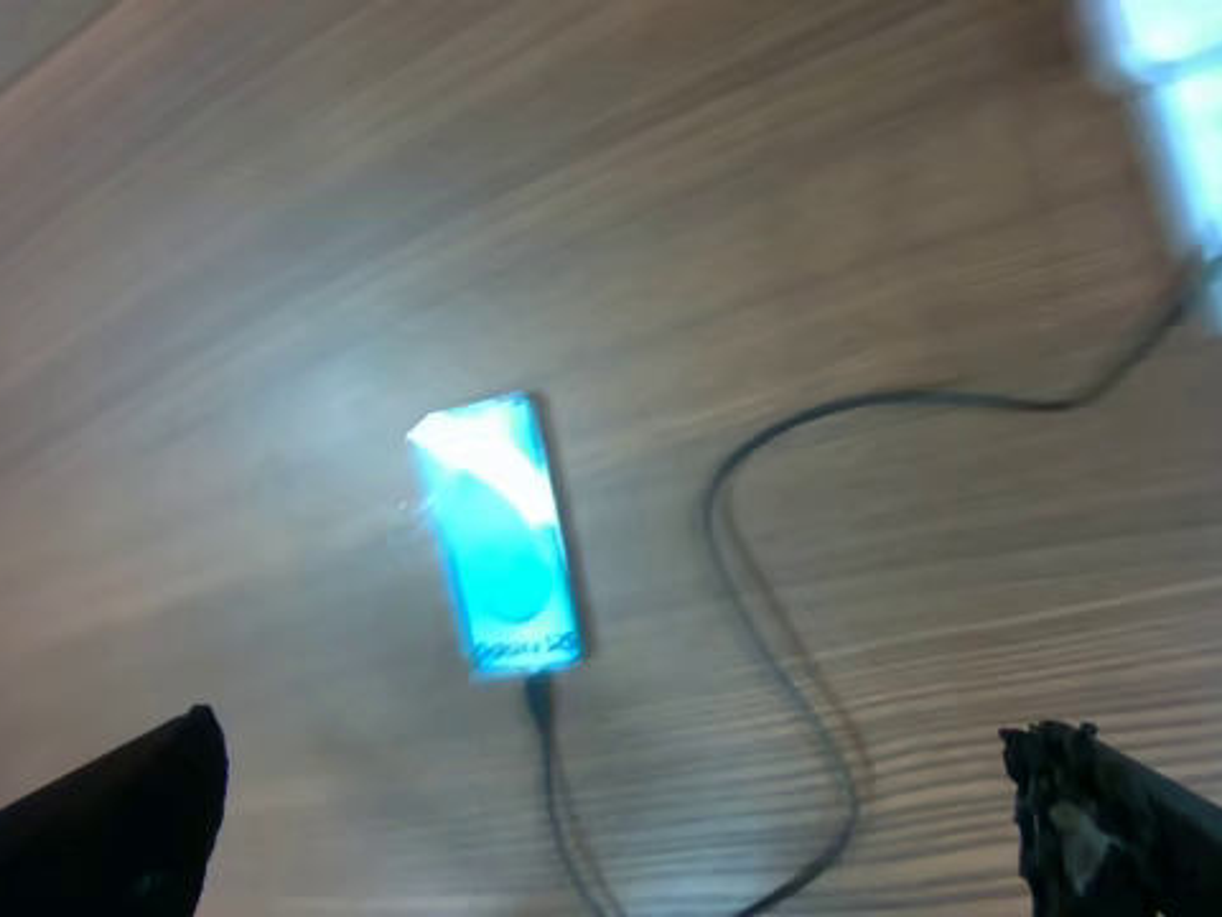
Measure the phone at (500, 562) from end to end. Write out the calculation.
Physical span ≈ 14.8 cm
Opposite edges: (469, 405), (523, 672)
Span in the image = √((523 - 469)² + (672 - 405)²) = 272 px
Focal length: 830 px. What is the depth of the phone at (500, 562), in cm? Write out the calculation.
Distance = focal length · physical span / span in the image = 830 · 14.8 / 272 = 45.2 cm
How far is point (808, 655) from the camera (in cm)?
40.0
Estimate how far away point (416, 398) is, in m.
0.471
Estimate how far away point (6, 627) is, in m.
0.619
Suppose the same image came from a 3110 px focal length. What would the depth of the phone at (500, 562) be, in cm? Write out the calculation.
Distance = focal length · physical span / span in the image = 3110 · 14.8 / 272 = 169.2 cm
